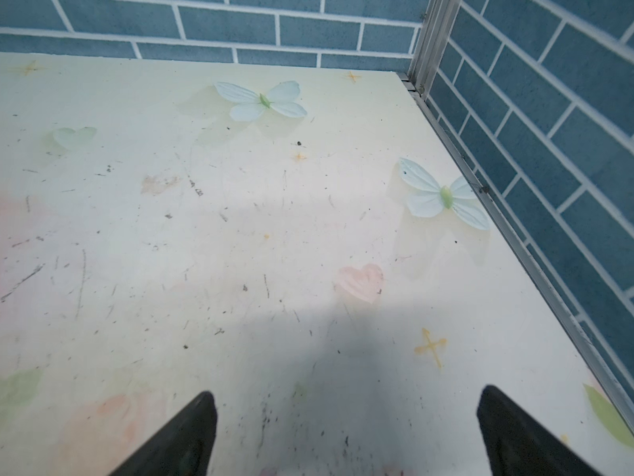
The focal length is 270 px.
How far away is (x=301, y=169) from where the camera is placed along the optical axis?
281 mm

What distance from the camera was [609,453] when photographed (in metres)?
0.150

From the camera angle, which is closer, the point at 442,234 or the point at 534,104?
the point at 442,234

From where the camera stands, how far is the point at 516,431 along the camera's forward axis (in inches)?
2.56

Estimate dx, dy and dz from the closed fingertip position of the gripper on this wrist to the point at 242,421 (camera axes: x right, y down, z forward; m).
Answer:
(-0.051, 0.044, 0.063)

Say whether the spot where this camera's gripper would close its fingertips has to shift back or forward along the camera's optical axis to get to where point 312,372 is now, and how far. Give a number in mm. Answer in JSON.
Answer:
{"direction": "forward", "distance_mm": 79}

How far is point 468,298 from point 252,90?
339mm

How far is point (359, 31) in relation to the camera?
0.414 metres

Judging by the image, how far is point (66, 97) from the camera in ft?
1.036

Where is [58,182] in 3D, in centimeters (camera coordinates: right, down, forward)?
(-21.3, -4.2, 24.8)

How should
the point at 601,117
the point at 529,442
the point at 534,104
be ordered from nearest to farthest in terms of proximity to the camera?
the point at 529,442 → the point at 601,117 → the point at 534,104

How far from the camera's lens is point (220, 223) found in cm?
23.5

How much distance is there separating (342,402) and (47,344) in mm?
180

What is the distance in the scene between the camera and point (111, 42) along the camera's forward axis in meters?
0.390

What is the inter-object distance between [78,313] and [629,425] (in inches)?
14.94

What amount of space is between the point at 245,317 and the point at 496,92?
39.3 centimetres

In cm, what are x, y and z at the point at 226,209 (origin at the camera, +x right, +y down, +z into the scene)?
(-7.7, -2.2, 24.4)

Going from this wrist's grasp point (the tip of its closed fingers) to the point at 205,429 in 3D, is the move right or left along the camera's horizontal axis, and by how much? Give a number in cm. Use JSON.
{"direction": "left", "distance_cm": 4.4}

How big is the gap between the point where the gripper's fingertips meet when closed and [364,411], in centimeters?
8.5

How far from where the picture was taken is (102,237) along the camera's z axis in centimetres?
21.9

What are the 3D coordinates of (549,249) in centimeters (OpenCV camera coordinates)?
(26.8, 1.2, 28.0)

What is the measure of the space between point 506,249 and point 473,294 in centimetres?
6.9

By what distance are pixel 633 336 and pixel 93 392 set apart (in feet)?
1.361

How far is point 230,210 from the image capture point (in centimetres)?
24.3

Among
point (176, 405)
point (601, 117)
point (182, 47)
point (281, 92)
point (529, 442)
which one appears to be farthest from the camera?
point (182, 47)

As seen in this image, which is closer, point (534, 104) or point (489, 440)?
point (489, 440)

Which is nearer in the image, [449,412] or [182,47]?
[449,412]
